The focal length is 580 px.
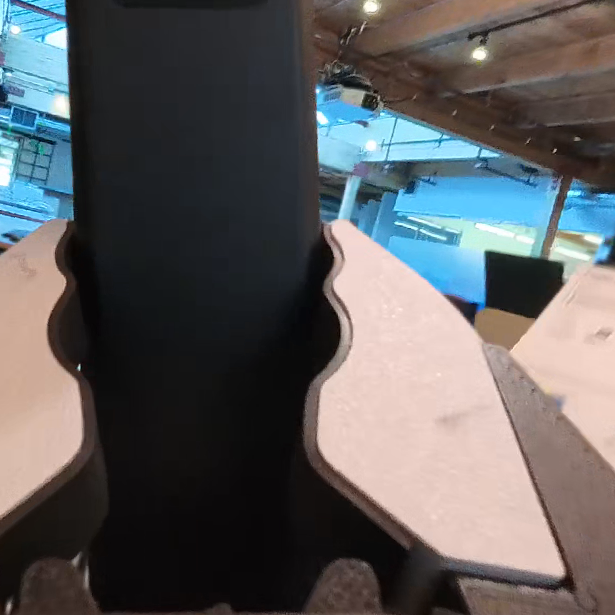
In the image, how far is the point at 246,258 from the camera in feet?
0.354

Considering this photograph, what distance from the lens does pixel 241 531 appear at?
0.393 feet

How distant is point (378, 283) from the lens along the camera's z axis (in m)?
0.109

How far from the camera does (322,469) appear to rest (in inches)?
2.95

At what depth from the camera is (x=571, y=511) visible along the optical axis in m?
0.076

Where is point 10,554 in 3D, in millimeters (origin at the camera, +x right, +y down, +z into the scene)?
(-34, 28, 63)

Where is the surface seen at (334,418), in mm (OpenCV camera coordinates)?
(2, 15, 82)

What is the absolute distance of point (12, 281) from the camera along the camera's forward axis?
95 millimetres

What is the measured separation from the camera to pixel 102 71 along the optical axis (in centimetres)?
9.4

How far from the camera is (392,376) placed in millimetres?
90

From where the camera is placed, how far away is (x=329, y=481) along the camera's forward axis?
0.243 ft

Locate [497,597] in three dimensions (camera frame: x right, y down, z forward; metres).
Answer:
(0.018, 0.029, 0.066)
